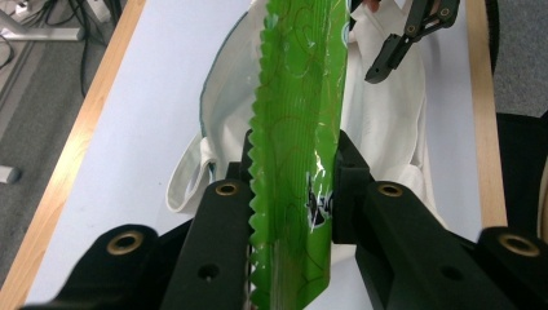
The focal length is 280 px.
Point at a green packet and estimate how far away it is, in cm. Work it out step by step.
Pixel: (297, 106)
Endpoints: (251, 150), (334, 157)
Apparent span = √((334 - 251)² + (157 - 150)²) = 83 px
True span ≈ 2.6 cm
Distance = focal length × true span / apparent span = 280 × 2.6 / 83 = 8.8 cm
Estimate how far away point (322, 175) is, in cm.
8.6
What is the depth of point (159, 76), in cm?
42.3
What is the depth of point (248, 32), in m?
0.293
